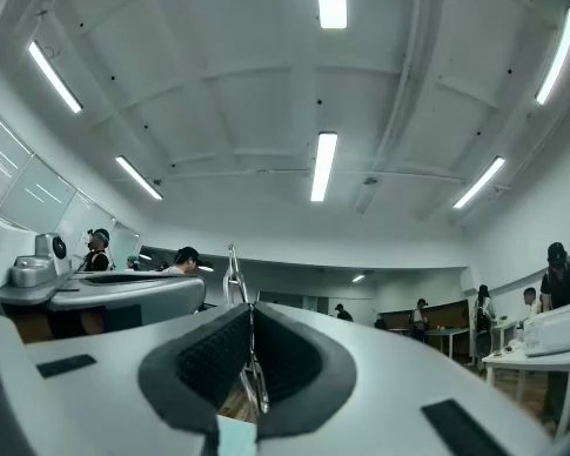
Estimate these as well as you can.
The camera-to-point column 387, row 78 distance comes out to 1.69 metres.
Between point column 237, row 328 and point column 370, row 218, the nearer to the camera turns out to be point column 237, row 328.
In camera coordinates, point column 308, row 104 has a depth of 2.15 metres.
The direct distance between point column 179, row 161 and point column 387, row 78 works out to 3.69 metres.
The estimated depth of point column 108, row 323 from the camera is 0.06 metres.
